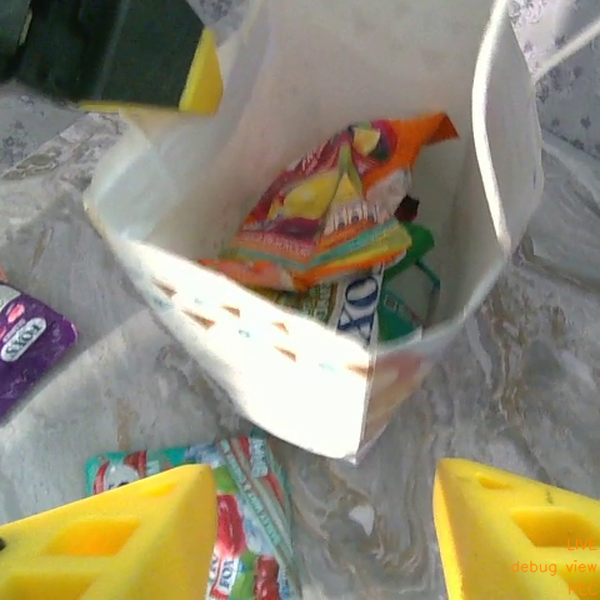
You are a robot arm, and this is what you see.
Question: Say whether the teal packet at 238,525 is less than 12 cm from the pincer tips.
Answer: No

